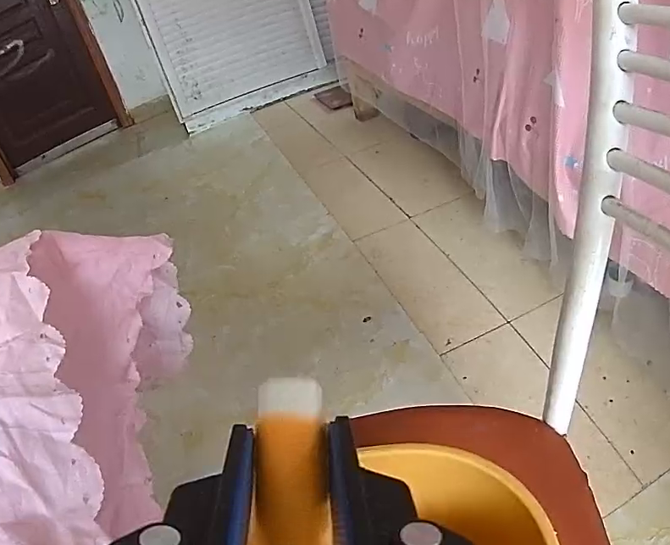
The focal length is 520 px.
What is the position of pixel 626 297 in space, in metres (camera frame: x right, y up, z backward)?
(0.631, -0.044, -0.997)

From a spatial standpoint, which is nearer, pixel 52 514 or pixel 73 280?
pixel 52 514

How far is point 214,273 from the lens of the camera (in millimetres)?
1544

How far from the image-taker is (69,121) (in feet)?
8.901

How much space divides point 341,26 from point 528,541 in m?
1.914

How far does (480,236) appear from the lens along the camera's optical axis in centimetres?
140.9

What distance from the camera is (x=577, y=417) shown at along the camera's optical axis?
0.938 m

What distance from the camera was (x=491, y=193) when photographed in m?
1.314

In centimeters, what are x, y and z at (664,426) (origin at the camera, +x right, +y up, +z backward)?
(67.0, -29.0, -85.9)

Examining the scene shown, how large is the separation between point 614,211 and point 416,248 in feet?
3.576

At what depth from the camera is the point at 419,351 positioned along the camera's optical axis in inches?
45.55

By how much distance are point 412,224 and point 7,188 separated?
2475 millimetres

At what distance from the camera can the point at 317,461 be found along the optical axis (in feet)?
0.365

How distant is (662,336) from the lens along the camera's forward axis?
92.4 cm

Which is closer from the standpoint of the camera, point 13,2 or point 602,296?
point 602,296

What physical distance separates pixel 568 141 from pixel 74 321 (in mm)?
990

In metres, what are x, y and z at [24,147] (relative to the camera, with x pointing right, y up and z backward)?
(-1.835, 0.787, -2.663)

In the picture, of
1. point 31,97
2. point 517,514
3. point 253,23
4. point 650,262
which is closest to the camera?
point 517,514

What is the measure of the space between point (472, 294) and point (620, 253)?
0.417 meters

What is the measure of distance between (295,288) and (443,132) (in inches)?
25.79

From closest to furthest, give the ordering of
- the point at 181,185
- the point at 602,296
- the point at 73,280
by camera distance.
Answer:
the point at 73,280, the point at 602,296, the point at 181,185

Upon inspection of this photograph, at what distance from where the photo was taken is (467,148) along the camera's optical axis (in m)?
1.367

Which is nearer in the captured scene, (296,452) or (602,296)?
(296,452)
